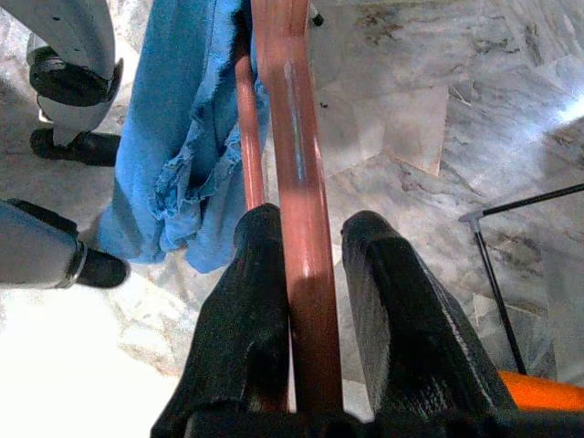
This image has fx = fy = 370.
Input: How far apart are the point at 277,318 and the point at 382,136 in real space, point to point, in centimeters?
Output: 100.3 cm
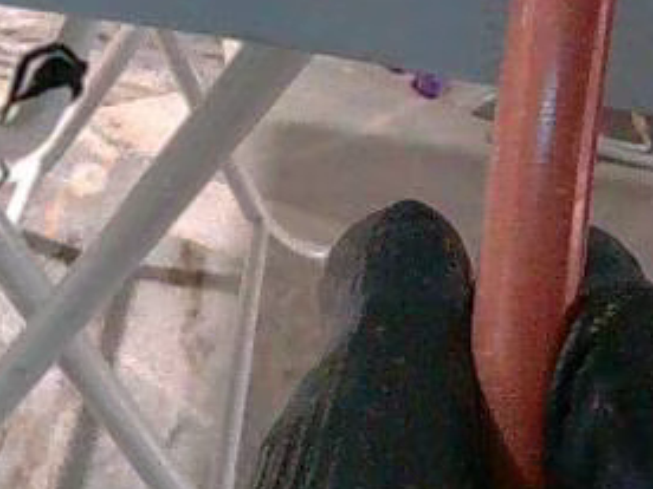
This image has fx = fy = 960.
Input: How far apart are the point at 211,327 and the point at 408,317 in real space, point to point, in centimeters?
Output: 92.6 cm
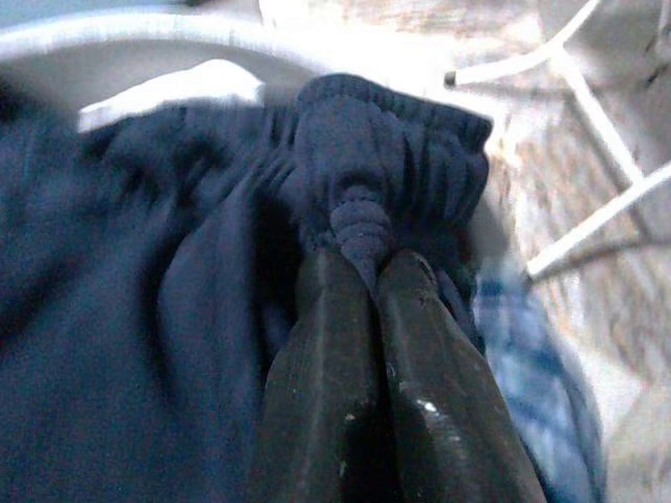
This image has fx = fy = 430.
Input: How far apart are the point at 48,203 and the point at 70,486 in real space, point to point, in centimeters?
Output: 7.3 cm
